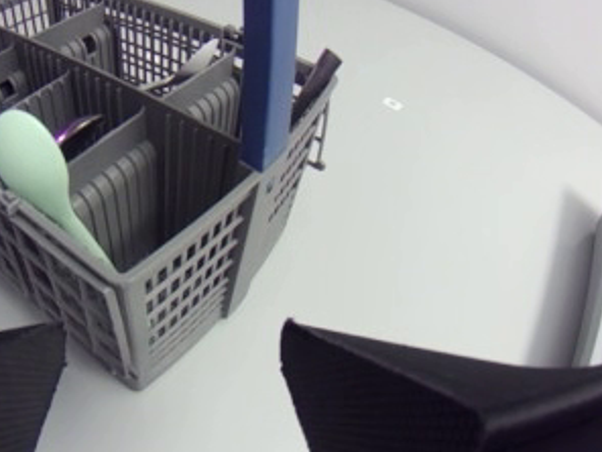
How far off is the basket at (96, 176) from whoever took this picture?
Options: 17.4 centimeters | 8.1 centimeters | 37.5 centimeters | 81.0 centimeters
17.4 centimeters
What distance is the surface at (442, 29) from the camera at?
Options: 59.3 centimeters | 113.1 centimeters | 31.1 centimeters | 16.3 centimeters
59.3 centimeters
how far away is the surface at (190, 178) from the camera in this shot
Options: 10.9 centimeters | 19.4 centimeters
19.4 centimeters
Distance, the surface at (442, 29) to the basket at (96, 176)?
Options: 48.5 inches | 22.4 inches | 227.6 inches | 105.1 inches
22.4 inches
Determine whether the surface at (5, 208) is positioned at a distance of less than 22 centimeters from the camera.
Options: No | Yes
Yes
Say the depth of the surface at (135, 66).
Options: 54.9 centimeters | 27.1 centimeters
27.1 centimeters
